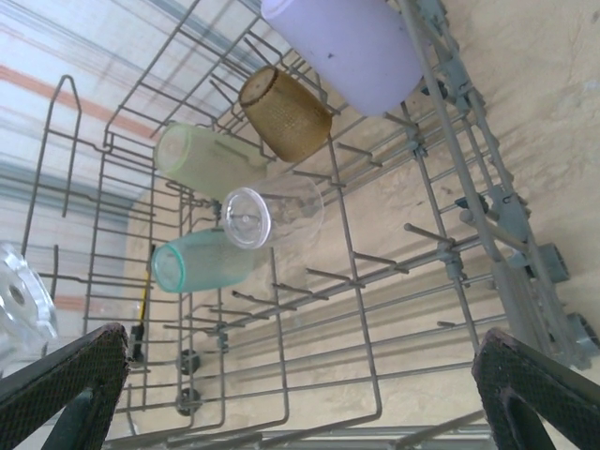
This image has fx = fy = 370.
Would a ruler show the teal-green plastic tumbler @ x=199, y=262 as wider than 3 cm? Yes.
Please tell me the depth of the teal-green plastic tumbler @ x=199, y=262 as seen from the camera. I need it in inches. About 15.7 in.
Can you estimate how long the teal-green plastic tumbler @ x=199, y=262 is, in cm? About 11.8 cm.
